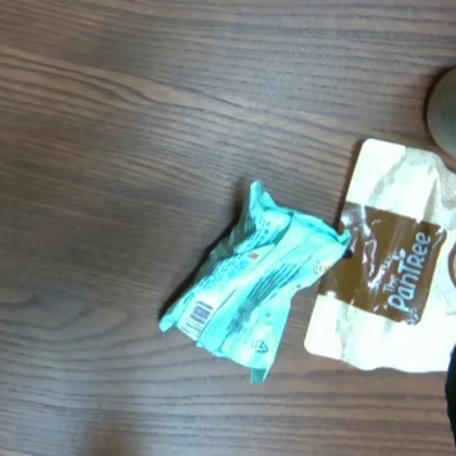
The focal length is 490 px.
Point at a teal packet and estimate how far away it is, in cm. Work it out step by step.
Position in the image: (280, 248)
Endpoints: (210, 352), (298, 214)
Span in pixels = √((298 - 210)² + (352 - 214)²) = 164 px
True span ≈ 11.1 cm
Depth = focal length · true span / span in pixels = 490 · 11.1 / 164 = 33.2 cm
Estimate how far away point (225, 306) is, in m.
0.32
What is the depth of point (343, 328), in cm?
34.5
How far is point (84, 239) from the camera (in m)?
0.34
